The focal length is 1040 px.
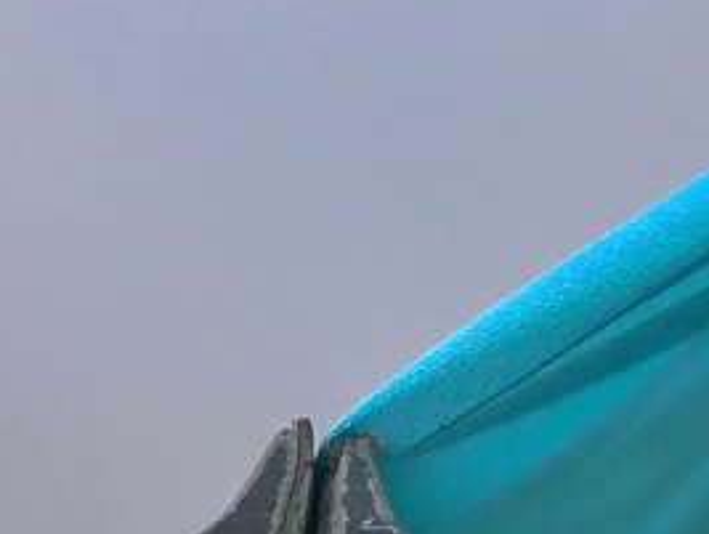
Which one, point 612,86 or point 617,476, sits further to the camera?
point 612,86

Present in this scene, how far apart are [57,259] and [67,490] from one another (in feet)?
0.571

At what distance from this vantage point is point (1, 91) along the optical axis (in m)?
0.578

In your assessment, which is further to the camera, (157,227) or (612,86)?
(612,86)

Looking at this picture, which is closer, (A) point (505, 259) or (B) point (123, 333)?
(B) point (123, 333)

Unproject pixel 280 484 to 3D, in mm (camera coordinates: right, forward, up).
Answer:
(-9, 119, -25)

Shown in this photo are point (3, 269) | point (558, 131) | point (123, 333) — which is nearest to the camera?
point (3, 269)

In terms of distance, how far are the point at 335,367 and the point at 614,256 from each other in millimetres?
610

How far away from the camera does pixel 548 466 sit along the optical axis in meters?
0.178

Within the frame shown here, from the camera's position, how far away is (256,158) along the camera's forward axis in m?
0.665

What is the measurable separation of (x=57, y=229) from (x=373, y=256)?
223 mm

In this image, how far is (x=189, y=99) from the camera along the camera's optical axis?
63.0 centimetres

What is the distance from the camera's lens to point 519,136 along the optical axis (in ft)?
2.472

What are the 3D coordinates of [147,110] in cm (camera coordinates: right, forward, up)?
(-12.1, 62.0, 9.1)

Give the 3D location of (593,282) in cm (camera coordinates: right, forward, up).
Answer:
(3.7, 16.2, -0.3)

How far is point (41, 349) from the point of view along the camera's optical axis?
2.142 ft

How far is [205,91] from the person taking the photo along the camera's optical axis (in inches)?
24.87

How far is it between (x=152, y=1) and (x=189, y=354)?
23.5cm

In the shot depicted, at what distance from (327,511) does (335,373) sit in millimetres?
658

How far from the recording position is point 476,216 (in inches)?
30.18

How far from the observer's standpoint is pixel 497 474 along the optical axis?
17.2cm

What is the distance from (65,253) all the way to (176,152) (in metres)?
0.091

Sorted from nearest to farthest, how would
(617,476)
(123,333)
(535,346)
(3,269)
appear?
(535,346) < (617,476) < (3,269) < (123,333)
